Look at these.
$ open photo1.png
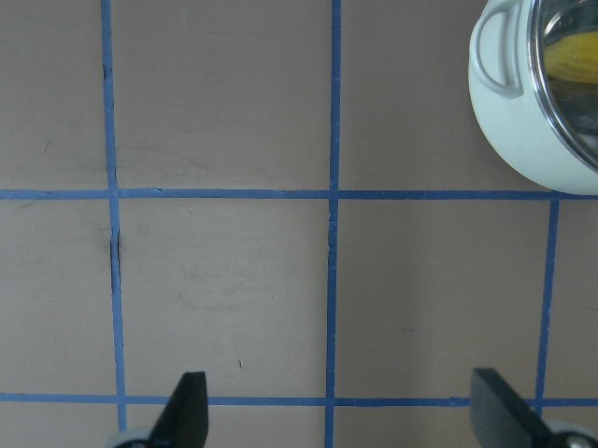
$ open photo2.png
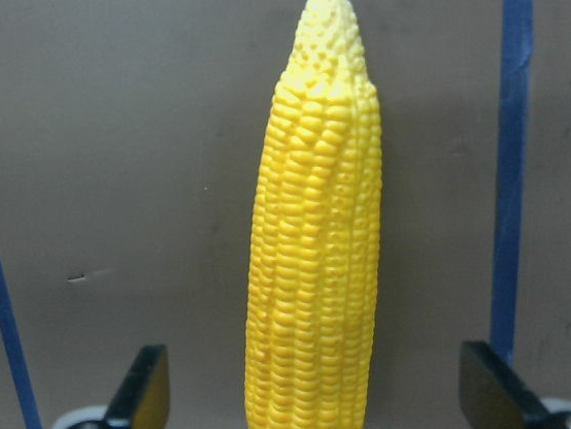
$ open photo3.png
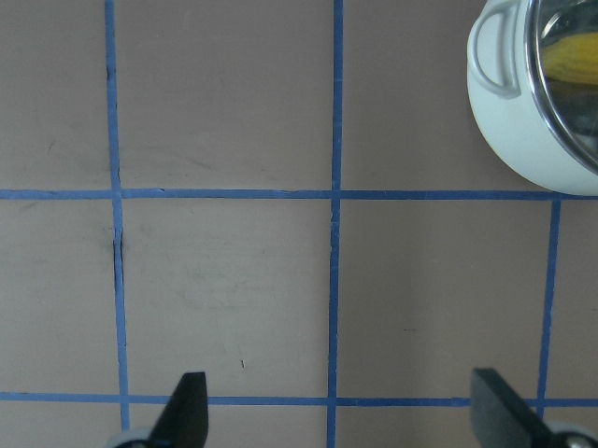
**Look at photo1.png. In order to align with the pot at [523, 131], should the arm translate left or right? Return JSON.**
{"answer": "right"}

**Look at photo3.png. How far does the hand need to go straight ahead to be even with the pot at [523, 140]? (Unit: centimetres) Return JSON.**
{"answer_cm": 22.4}

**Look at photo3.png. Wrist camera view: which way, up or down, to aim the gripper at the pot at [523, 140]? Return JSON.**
{"answer": "up"}

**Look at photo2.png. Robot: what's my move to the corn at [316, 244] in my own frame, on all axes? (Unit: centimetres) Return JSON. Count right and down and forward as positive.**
{"right_cm": 0.2, "down_cm": -3.7, "forward_cm": 0.3}

